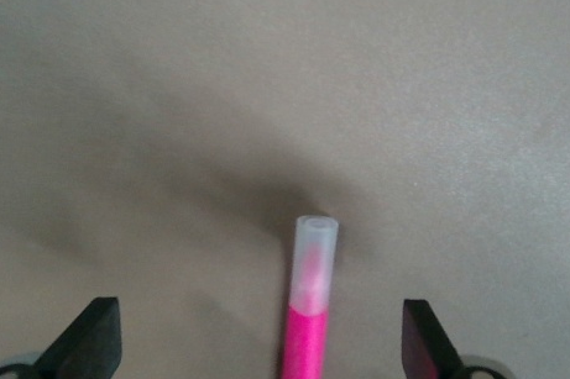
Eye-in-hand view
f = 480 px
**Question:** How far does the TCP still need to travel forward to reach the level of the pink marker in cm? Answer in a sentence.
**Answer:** In the pointing direction, the distance still to close between the jaws and the pink marker is 2.2 centimeters.

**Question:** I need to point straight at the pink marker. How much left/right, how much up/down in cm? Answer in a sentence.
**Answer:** To point right at the pink marker, I need to shift 1.5 centimeters to the right and 2.1 centimeters down.

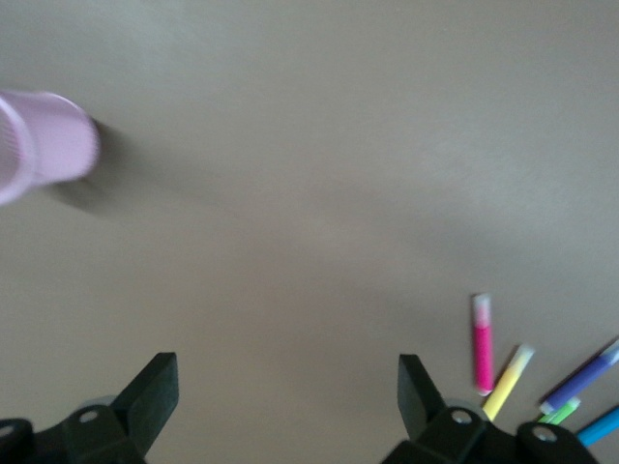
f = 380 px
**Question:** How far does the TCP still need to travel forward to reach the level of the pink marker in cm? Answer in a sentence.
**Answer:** In the pointing direction, the distance still to close between the jaws and the pink marker is 26.4 centimeters.

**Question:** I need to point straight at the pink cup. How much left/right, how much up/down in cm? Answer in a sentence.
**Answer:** To point right at the pink cup, I need to shift 19.8 centimeters to the left and 12.1 centimeters up.

